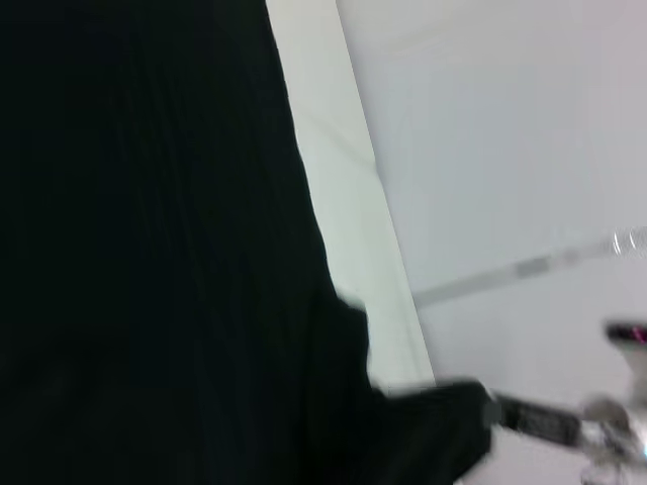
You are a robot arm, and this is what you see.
Please estimate how far the shirt at column 152, row 253 lies from the spot at column 516, row 140.
Just about 70.1 cm.

What distance is the shirt at column 152, row 253 from the camera at?
I'd estimate 36.2 cm.

The spot at column 192, row 44 is how far from the camera?
Its depth is about 49.1 cm.

Are the camera and the spot at column 451, row 154 separated by more than 220 cm? Answer yes or no.
No.

From the camera, how far is the spot at column 516, row 140?
92.1 cm.

What depth does the camera see the spot at column 480, row 271 at?
Close to 92.8 cm.

What depth does the camera see the spot at column 493, row 332 at?
I'd estimate 91.5 cm.

Could you estimate how far the spot at column 541, row 350 is from the camera?
The depth is 88.9 cm.

